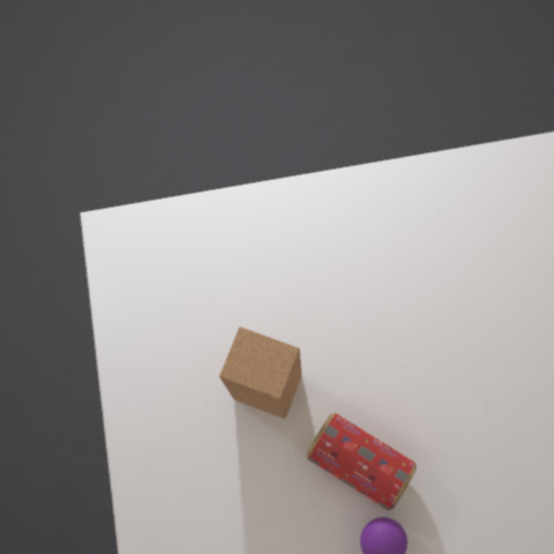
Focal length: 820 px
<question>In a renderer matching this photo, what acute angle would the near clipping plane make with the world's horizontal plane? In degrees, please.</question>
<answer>17 deg</answer>
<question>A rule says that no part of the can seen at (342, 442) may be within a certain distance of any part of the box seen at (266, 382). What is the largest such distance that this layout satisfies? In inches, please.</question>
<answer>1.9 in</answer>
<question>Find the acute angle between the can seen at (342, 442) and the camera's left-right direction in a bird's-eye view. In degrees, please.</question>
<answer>33 deg</answer>
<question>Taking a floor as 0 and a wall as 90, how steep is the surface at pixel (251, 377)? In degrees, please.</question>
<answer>0 deg</answer>
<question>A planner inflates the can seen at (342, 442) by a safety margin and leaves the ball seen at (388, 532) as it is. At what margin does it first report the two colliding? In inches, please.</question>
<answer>0.3 in</answer>
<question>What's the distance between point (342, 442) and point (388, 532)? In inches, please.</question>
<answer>4.6 in</answer>
